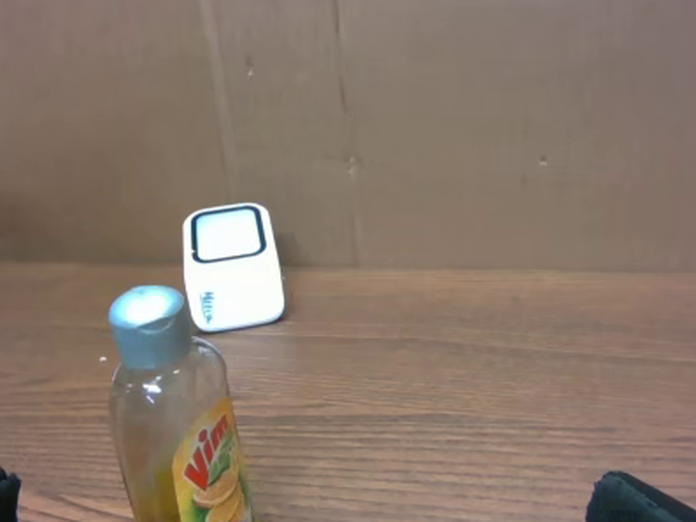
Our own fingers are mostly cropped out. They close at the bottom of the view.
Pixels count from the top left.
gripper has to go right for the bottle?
Nope.

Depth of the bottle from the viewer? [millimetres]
239 mm.

